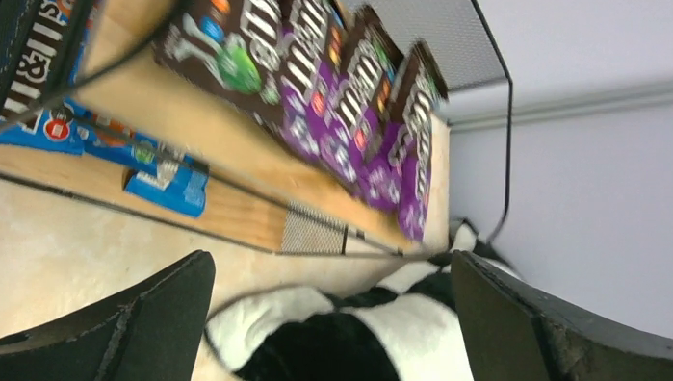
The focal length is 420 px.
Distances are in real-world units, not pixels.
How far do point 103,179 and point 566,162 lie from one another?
85.3cm

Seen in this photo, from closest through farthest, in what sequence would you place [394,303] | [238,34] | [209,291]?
[209,291], [238,34], [394,303]

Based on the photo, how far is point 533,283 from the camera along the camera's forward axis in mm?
854

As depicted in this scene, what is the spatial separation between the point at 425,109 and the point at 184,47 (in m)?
0.190

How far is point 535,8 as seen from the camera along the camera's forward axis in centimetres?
57.4

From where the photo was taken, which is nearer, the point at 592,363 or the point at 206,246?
the point at 592,363

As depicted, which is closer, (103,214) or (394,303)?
(103,214)

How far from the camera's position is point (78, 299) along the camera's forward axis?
29.5 cm

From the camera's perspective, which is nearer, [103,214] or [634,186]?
[103,214]

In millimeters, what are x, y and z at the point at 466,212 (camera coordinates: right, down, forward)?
(299, 50, 961)

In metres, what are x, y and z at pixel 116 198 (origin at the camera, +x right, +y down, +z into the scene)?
(-0.166, 0.006, 0.310)

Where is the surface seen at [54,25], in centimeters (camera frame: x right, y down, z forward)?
(-17.8, -10.4, 26.1)

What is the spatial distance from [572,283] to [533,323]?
33.71 inches

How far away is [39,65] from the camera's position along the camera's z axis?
0.253 meters

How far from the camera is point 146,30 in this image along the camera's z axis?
0.568 feet

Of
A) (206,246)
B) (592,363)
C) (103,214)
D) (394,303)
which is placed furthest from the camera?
(394,303)

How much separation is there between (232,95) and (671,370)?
16.3cm

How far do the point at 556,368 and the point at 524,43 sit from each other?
0.693 m

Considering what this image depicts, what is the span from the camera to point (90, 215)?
12.03 inches

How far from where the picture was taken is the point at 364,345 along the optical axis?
40.3cm

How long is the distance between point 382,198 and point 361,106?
7.3 centimetres

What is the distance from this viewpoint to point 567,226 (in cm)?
83.8

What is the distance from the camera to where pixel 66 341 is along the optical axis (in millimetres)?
68
